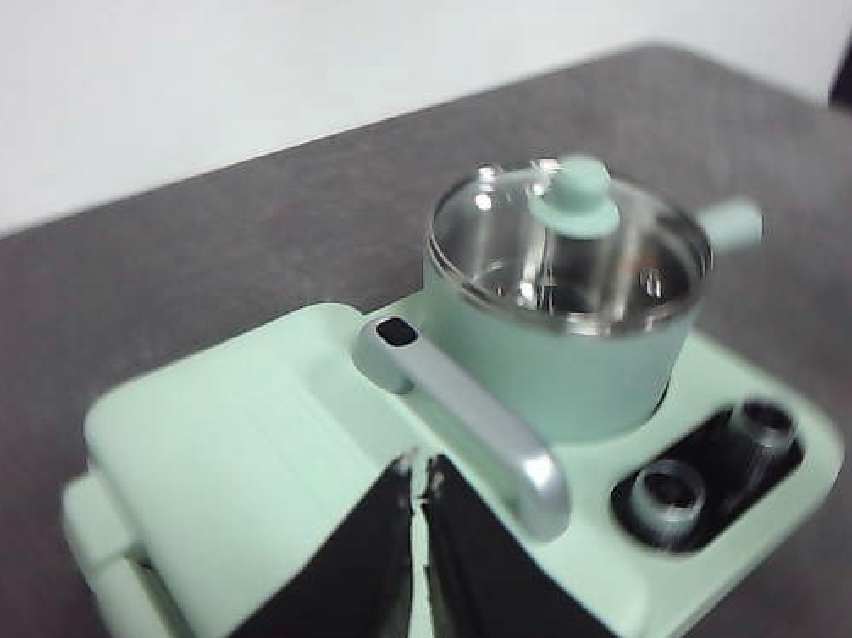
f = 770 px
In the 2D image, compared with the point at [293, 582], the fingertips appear higher.
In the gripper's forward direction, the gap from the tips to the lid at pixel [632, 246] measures 13.8 in.
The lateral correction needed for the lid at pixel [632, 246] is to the right.
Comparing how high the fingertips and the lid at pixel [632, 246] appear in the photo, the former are lower.
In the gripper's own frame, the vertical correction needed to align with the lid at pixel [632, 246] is 2.6 in down.
